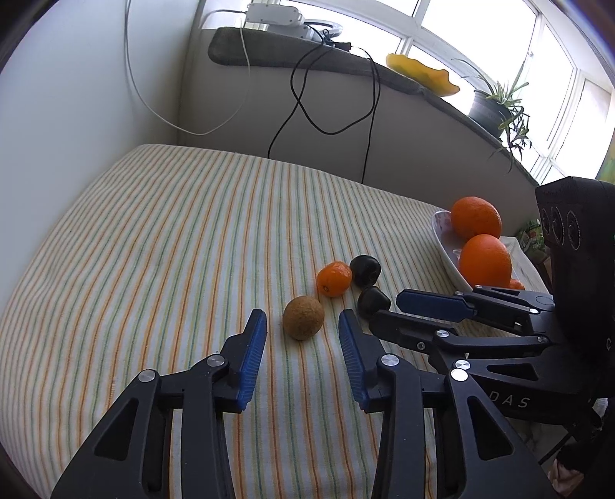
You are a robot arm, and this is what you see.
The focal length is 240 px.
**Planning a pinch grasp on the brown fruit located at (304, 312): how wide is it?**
25 millimeters

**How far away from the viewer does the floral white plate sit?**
259 millimeters

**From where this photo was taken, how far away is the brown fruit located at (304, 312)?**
136 millimeters

